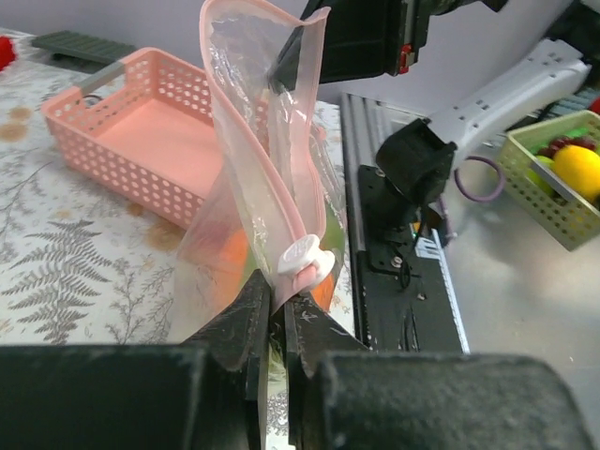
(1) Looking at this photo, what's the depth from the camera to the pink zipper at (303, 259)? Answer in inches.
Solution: 4.4 in
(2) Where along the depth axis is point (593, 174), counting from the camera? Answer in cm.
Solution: 60.9 cm
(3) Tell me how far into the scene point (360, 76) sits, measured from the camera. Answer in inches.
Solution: 11.4 in
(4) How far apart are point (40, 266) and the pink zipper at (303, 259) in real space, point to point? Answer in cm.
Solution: 40.9 cm
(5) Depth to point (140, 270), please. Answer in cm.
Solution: 44.1 cm
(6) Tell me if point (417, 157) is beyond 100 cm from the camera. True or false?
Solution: False
